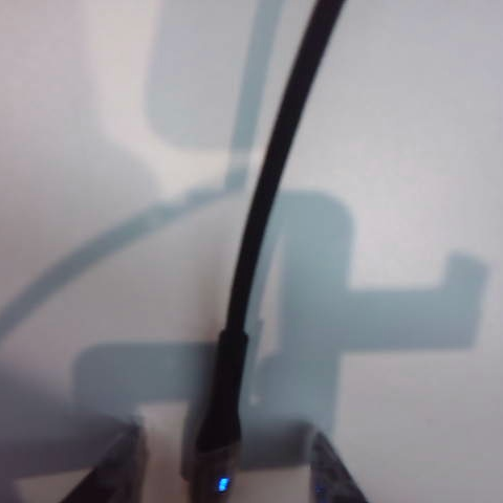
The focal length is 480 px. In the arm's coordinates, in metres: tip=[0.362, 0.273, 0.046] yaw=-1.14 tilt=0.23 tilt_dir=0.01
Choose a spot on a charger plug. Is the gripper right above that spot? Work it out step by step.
Charger plug: pixel (220, 434)
Where the gripper would land: (226, 435)
Gap right in the image: about -0.001 m
Gap up in the image: about 0.003 m
Image right, in the arm's axes = (cos(yaw), sin(yaw)) = (cos(-1.14), sin(-1.14)) = (0.418, -0.909)
Image up, in the arm's axes = (-sin(yaw), cos(yaw)) = (0.909, 0.418)
Move = gap right * image right + gap up * image up = -0.001 * (0.418, -0.909) + 0.003 * (0.909, 0.418) = (0.002, 0.002) m
New position = tip + move = (0.362, 0.273) + (0.002, 0.002) = (0.364, 0.275) m
Length of the move = sqrt(0.002^2 + 0.002^2) = 0.003 m
Lined up (within 0.02 m)? 0.003 < 0.02, so yes
